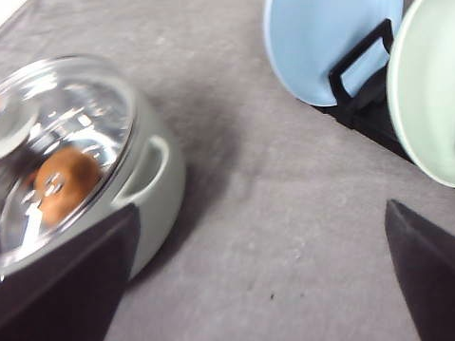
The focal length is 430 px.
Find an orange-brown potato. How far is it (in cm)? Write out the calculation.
Pixel: (78, 170)
Edges: (40, 204), (89, 155)
Size in the image = √((89 - 40)² + (204 - 155)²) = 69 px
Actual size ≈ 7.3 cm
Depth = focal length · actual size / size in the image = 430 · 7.3 / 69 = 45.5 cm
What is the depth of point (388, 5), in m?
0.517
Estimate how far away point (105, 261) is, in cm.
10.0
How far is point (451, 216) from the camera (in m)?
0.416
